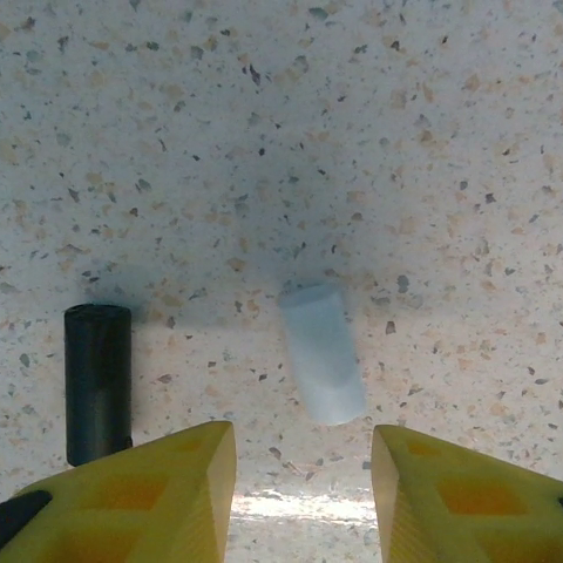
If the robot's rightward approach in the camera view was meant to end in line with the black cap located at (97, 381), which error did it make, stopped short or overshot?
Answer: Overshot.
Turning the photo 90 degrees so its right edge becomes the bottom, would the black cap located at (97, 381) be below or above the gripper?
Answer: Above.
